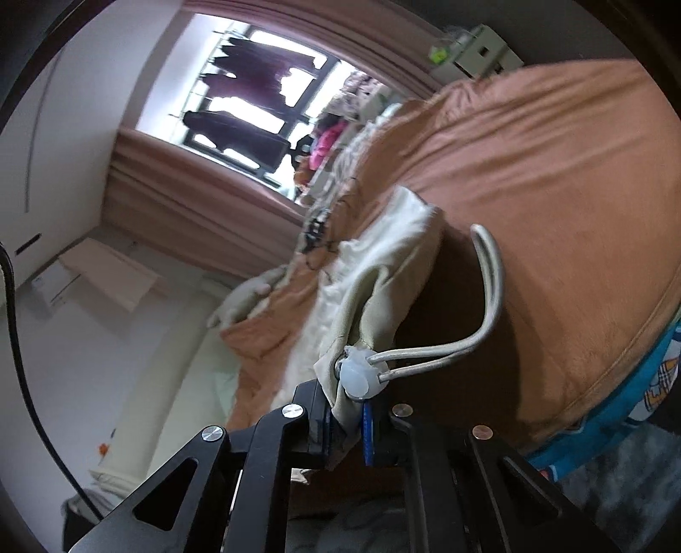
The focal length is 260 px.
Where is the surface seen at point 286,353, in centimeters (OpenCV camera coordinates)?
(-21.8, 23.6, 97.1)

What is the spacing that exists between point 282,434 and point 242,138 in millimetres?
2338

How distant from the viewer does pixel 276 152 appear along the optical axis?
1893mm

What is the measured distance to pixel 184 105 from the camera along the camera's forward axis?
1.639 meters

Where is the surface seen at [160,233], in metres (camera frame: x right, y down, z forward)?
(-1.530, -0.486, 1.764)

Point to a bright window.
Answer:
(244, 113)

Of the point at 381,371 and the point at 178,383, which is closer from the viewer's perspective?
the point at 381,371

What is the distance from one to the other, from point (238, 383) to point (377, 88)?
2071 millimetres

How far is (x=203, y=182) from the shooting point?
5.175 feet

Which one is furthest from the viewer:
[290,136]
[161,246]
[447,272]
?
[290,136]

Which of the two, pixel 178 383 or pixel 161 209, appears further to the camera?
pixel 161 209

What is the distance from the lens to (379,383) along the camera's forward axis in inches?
3.37

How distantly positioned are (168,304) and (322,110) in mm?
1920

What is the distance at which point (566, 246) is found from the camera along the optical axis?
0.587 feet

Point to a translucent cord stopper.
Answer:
(362, 376)

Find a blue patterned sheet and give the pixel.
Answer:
(604, 430)

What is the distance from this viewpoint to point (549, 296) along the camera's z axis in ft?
0.602

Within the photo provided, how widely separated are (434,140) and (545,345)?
0.602 meters

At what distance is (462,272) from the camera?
1.011 feet

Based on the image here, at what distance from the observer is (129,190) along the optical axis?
1.501 metres
